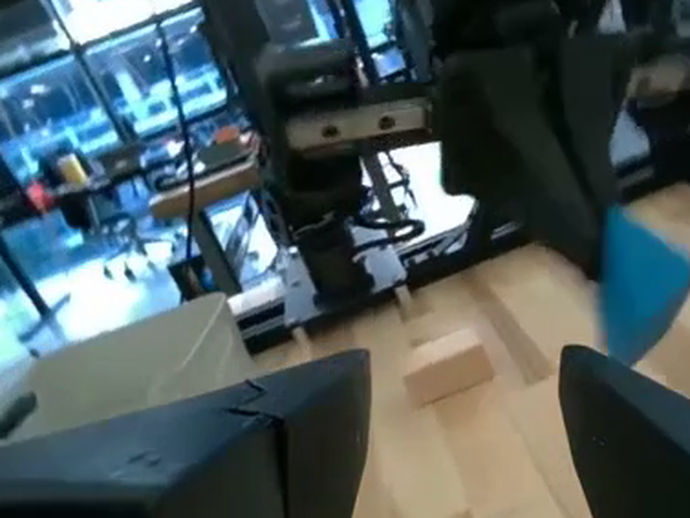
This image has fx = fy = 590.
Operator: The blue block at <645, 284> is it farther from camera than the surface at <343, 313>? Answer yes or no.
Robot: no
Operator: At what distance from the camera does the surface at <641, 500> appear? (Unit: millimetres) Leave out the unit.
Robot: 71
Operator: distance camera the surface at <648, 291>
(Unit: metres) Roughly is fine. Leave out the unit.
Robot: 0.15
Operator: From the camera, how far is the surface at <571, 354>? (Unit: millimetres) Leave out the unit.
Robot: 96
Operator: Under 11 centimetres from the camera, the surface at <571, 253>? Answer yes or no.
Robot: no
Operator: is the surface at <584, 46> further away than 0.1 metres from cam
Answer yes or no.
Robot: yes
